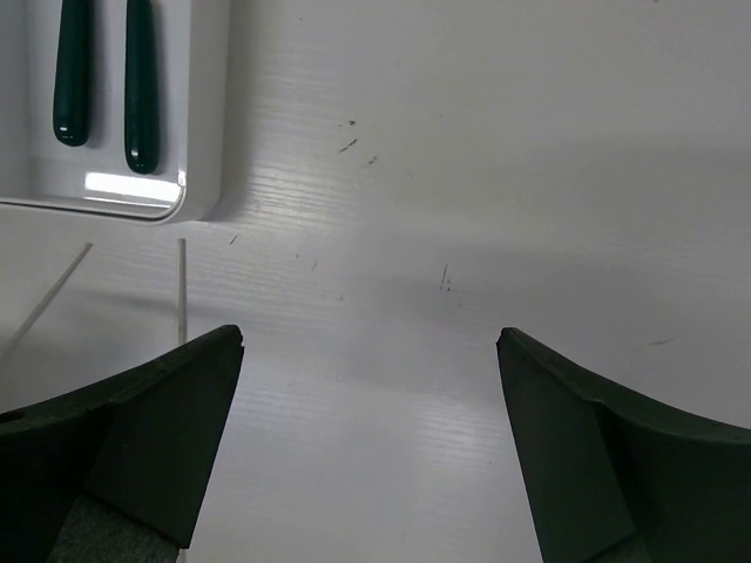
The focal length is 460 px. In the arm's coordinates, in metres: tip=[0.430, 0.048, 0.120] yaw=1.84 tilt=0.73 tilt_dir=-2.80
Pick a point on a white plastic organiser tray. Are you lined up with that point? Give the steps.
White plastic organiser tray: at (45, 175)
Spot straight below the gripper: (387, 287)
Gap right in the picture ≈ -0.182 m
Gap up in the picture ≈ 0.059 m
Picture right, in the arm's axes = (cos(yaw), sin(yaw)) = (cos(1.84), sin(1.84)) = (-0.266, 0.964)
Picture up, in the arm's axes = (-sin(yaw), cos(yaw)) = (-0.964, -0.266)
Move = gap right × picture right + gap up × picture up = -0.182 × (-0.266, 0.964) + 0.059 × (-0.964, -0.266) = (-0.008, -0.191) m
Goal = tip + move = (0.430, 0.048) + (-0.008, -0.191) = (0.422, -0.143) m
Length of the move = √((-0.008)² + (-0.191)²) = 0.191 m
Lined up (within 0.02 m)? 0.191 ≥ 0.02, so no
